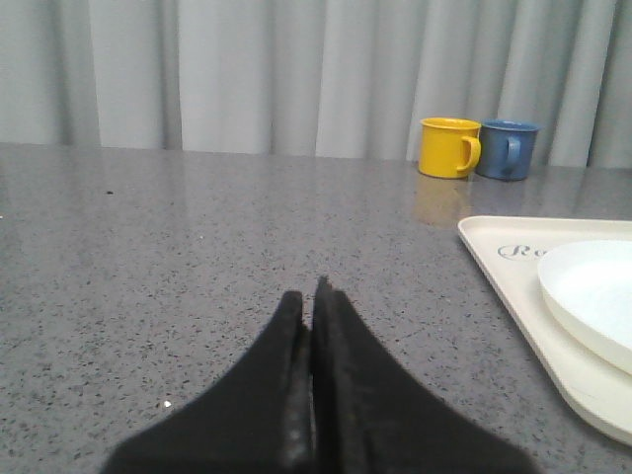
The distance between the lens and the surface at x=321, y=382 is 0.095 m.
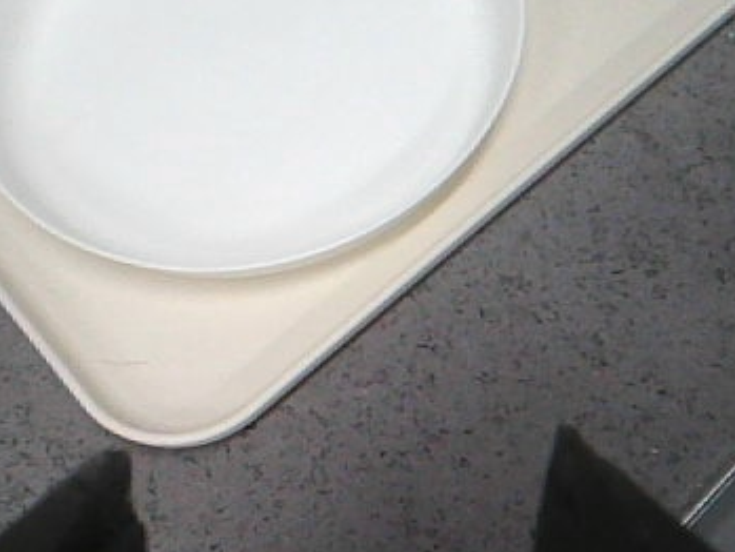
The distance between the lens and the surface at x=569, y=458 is 0.112 m.
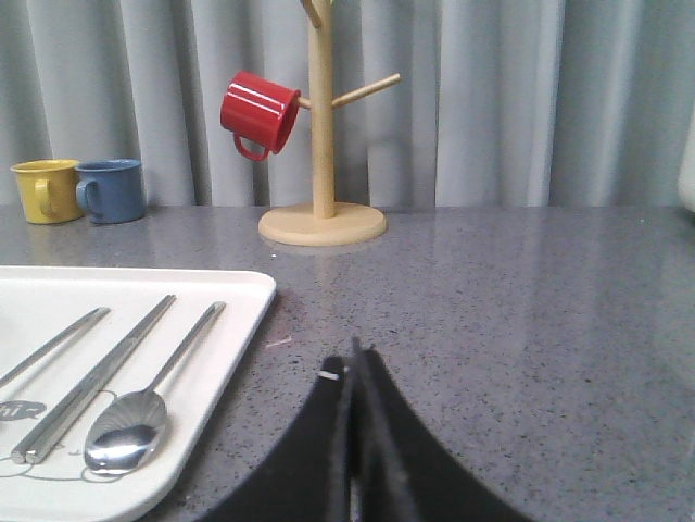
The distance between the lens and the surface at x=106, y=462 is 0.251 m.
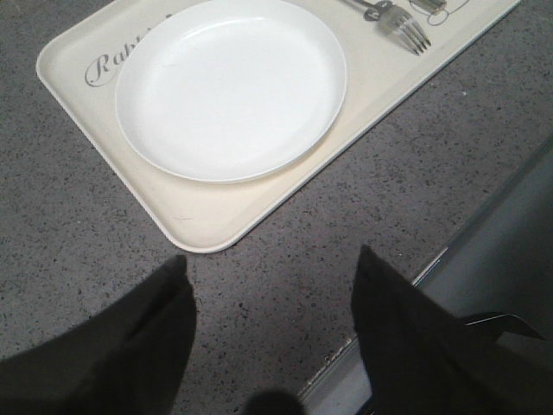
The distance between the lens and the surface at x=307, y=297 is 0.272 m.
